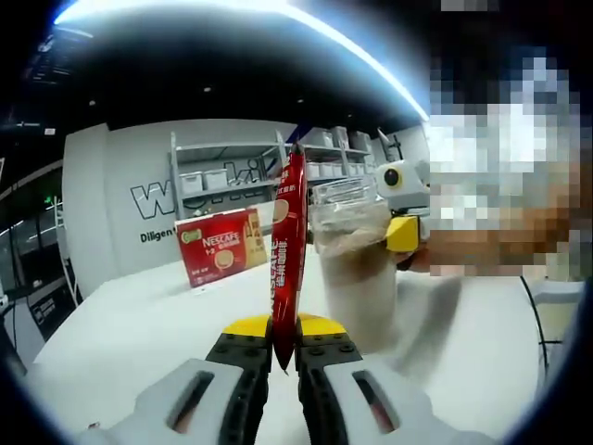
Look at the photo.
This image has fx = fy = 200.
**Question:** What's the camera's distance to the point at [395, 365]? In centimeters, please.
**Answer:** 12.0 cm

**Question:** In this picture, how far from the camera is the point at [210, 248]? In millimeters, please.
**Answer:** 483 mm

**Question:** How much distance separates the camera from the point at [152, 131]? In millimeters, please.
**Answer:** 2048 mm

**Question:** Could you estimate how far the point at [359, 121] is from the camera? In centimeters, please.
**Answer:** 401.1 cm

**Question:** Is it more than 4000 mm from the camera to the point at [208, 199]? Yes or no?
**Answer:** no

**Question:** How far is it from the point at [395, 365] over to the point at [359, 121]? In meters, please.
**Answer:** 4.929 m

